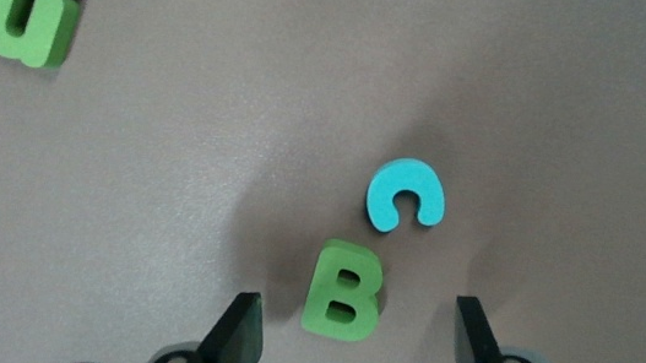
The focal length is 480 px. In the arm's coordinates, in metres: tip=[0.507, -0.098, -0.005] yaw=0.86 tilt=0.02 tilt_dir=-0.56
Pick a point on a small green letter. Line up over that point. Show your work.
Small green letter: pixel (341, 307)
Where the gripper would land: (357, 329)
Offset right in the picture ~ -0.005 m
Offset up in the picture ~ 0.009 m
Picture right, in the arm's axes = (cos(yaw), sin(yaw)) = (cos(0.86), sin(0.86)) = (0.652, 0.758)
Picture up, in the arm's axes = (-sin(yaw), cos(yaw)) = (-0.758, 0.652)
Move = offset right * picture right + offset up * picture up = -0.005 * (0.652, 0.758) + 0.009 * (-0.758, 0.652) = (-0.010, 0.002) m
Target = tip + move = (0.507, -0.098) + (-0.010, 0.002) = (0.497, -0.096) m
Distance to move = sqrt((-0.010)**2 + 0.002**2) = 0.010 m
Lined up to begin with (within 0.02 m)? 0.010 < 0.02, so yes
